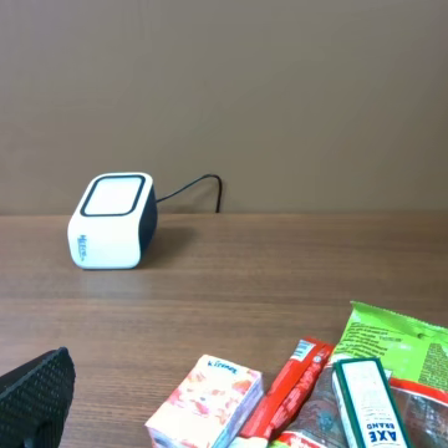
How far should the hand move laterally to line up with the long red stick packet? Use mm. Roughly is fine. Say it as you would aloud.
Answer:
Right: five millimetres
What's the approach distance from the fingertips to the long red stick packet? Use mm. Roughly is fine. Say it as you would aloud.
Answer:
One hundred twenty-nine millimetres
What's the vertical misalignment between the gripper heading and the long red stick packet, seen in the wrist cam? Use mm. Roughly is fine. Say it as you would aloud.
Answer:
Down: one hundred sixty-six millimetres
